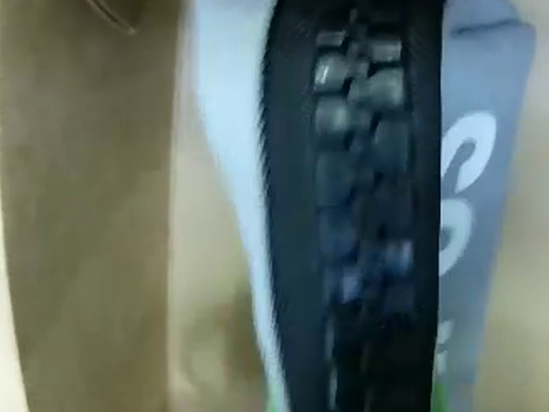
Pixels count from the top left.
From where the picture was taken, the spot at (414, 329) is about 8.2 cm away.
The 3D distance between the spot at (414, 329) and the grey zip pencil pouch at (349, 157) comes to 2.6 cm.
The scene depth at the spot at (301, 364) is 8.3 cm.
